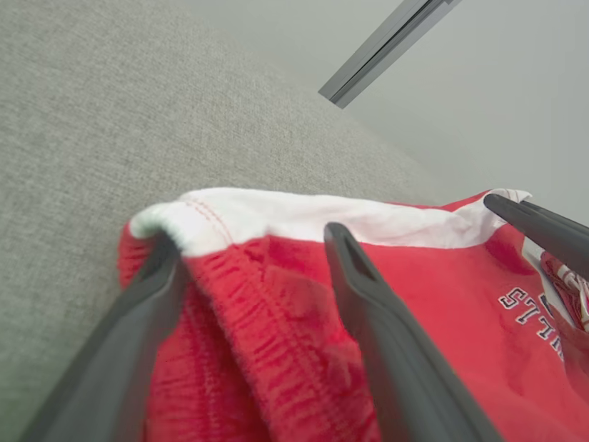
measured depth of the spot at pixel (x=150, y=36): 18.8 centimetres.
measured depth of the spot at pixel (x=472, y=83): 62.5 centimetres.
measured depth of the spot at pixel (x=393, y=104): 65.8 centimetres.
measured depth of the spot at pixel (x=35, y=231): 9.7 centimetres.
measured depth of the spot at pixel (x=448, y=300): 19.9 centimetres.
